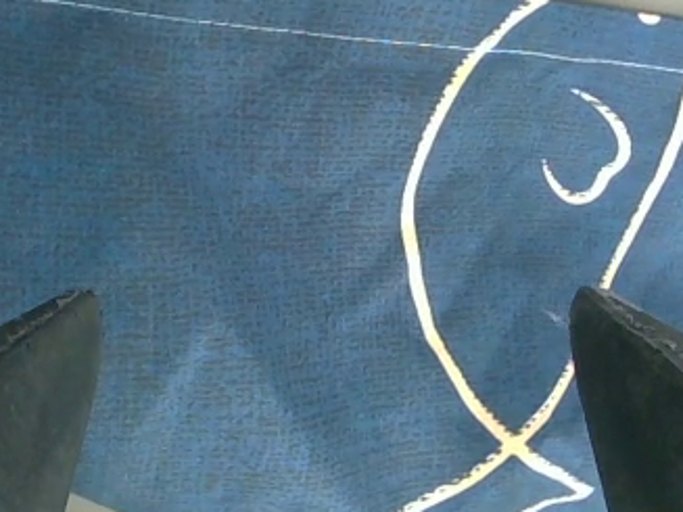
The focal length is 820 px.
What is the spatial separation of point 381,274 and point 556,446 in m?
0.088

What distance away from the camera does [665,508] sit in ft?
0.361

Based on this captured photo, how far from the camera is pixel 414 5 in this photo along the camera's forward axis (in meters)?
0.234

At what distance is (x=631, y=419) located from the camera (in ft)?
0.398

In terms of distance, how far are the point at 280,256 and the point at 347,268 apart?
2.4 cm

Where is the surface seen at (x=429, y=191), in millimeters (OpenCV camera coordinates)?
(28, -21, 263)

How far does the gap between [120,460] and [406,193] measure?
11.7cm

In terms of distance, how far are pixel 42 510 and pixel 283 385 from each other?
129 mm

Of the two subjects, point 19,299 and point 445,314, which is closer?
point 19,299

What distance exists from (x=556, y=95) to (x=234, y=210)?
0.110 metres

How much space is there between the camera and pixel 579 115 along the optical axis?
0.881 feet

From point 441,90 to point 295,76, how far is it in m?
0.047

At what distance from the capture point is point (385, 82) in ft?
0.791

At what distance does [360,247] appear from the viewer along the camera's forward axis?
0.262 m

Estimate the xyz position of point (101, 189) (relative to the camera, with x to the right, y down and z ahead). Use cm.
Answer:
(-6.6, -1.9, 22.4)

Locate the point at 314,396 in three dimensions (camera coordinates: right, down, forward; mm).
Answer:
(-8, 43, 253)

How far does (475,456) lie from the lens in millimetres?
275

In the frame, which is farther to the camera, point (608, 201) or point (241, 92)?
point (608, 201)

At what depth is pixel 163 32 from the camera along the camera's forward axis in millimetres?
213

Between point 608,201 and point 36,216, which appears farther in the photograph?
point 608,201

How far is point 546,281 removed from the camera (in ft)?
0.948
